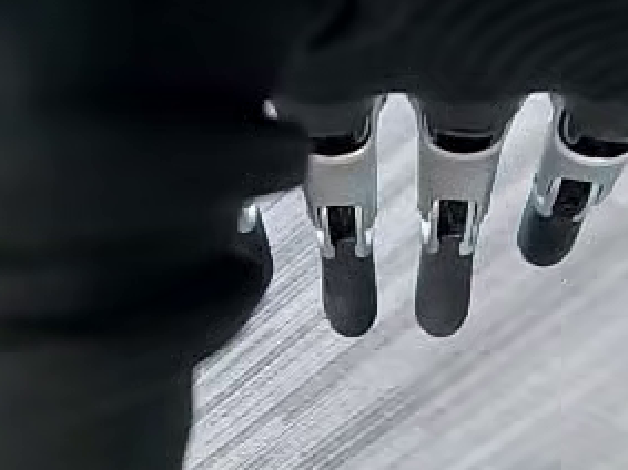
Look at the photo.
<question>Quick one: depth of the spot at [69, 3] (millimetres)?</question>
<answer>38 mm</answer>
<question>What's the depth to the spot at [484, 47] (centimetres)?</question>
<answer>7 cm</answer>
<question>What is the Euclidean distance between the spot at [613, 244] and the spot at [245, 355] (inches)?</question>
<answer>16 in</answer>
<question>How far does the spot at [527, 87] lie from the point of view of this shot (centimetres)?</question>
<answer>7 cm</answer>
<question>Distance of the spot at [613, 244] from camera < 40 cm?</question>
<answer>nope</answer>
